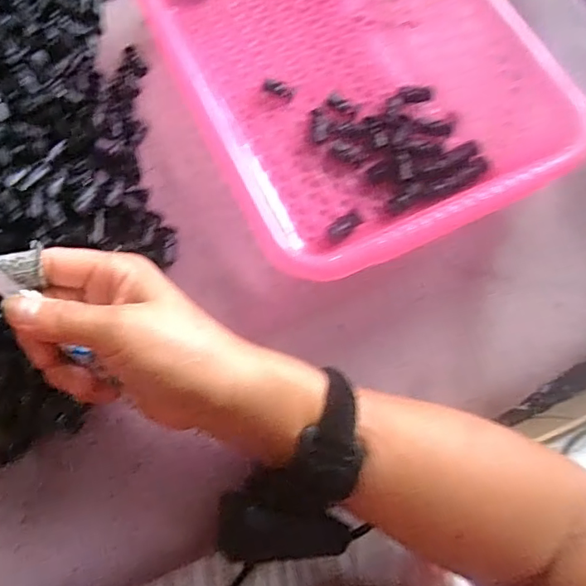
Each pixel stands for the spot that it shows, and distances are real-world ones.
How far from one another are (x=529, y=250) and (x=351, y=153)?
13.9 centimetres

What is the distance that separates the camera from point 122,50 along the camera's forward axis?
16.03 inches

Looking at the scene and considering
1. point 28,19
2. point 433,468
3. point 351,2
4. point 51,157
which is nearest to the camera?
point 433,468

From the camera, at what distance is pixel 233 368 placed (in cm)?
25.7

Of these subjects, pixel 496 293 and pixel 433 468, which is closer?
pixel 433 468

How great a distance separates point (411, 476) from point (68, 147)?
300 millimetres

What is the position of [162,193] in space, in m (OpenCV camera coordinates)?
(-0.098, -0.075, 0.377)

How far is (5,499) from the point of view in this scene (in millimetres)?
313

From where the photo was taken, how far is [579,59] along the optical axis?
0.434 metres

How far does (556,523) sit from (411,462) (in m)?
0.075

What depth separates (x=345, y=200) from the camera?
0.384 m

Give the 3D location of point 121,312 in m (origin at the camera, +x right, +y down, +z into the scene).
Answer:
(-0.082, 0.009, 0.243)

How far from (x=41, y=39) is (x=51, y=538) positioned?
1.166 ft

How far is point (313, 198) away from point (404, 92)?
11.5 cm

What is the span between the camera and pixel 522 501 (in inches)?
11.37

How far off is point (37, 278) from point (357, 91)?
28.3 cm

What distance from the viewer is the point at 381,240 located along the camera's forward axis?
0.974 feet

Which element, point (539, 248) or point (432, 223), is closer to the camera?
point (432, 223)

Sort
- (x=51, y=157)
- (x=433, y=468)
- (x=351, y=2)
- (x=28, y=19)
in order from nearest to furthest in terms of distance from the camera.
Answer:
(x=433, y=468)
(x=51, y=157)
(x=28, y=19)
(x=351, y=2)

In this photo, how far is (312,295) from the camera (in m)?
0.363

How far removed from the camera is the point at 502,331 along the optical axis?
0.367 meters

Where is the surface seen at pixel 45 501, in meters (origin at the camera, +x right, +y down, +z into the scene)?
(-0.152, 0.126, 0.319)
